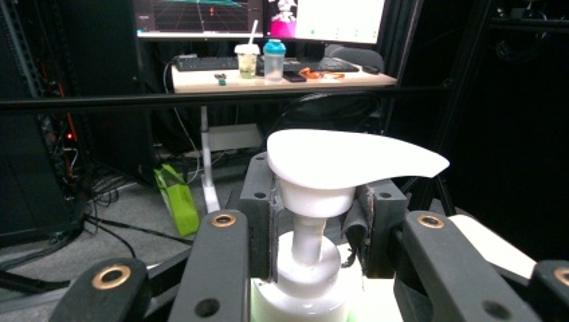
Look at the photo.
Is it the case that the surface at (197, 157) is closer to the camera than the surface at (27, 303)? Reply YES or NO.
NO

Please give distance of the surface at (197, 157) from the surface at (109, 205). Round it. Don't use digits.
sixty-four centimetres

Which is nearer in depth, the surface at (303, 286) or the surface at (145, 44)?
the surface at (303, 286)

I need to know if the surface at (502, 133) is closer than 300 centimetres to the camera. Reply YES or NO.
YES

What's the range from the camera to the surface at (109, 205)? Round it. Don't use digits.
one hundred fifty-nine centimetres

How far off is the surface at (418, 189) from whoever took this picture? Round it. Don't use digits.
one hundred fifty-five centimetres

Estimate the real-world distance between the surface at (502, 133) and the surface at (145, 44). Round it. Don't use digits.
one hundred fifty-eight centimetres

